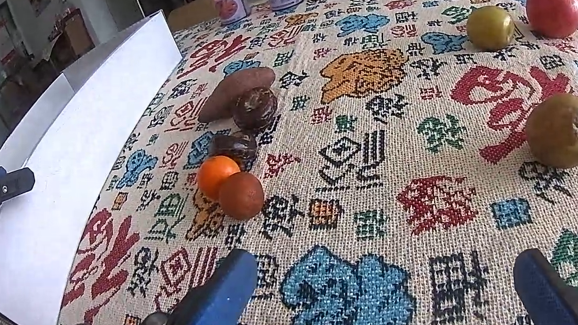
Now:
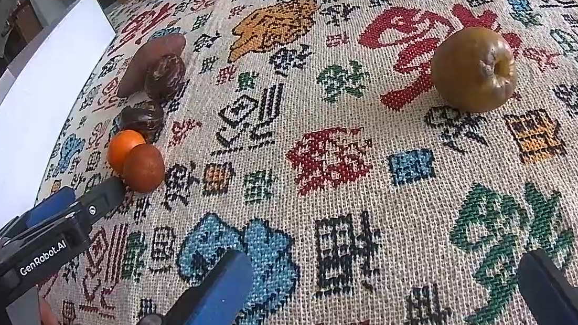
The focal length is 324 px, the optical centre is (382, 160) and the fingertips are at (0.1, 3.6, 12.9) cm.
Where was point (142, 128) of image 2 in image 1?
[237, 156]
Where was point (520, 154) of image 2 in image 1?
out of view
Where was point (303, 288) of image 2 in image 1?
[420, 318]
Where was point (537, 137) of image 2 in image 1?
out of view
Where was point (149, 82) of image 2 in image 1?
[238, 112]
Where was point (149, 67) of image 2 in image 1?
[239, 97]
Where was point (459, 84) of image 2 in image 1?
[553, 144]
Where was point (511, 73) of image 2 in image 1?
out of view
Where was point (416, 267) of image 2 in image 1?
[520, 299]
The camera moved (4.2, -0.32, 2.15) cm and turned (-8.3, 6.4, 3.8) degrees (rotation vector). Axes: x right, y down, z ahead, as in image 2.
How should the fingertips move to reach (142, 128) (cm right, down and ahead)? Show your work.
Match in image 1: (237, 156)
Lens distortion: too large to triangulate
Depth by eye ~ 19.2 cm
Right of the camera ~ -17.9 cm
Down from the camera ~ -2.4 cm
From the fingertips = (right, down, depth) - fingertips = (-17.9, -2.4, 19.2) - (0.1, 3.6, 12.9) = (-18.0, -6.0, 6.3) cm
Between the fingers? no
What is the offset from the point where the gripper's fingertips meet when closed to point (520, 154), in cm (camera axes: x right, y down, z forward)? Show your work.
Match in image 1: out of view, so can't triangulate
Depth by eye ~ 16.5 cm
Right of the camera ~ 7.5 cm
Down from the camera ~ -0.3 cm
From the fingertips = (right, down, depth) - fingertips = (7.5, -0.3, 16.5) - (0.1, 3.6, 12.9) = (7.4, -3.9, 3.6) cm
Between the fingers? no
